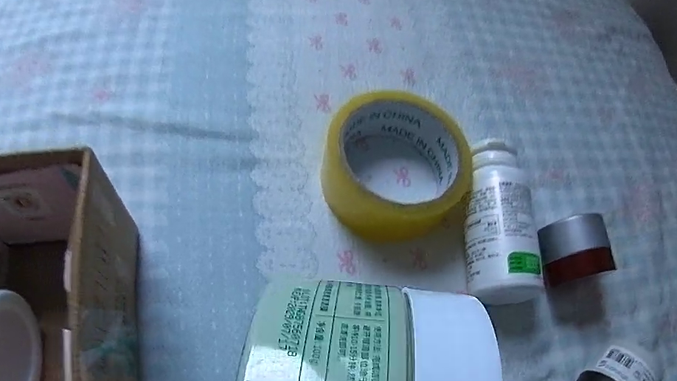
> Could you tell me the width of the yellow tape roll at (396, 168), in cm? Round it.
9 cm
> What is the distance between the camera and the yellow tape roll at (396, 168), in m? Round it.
0.31 m
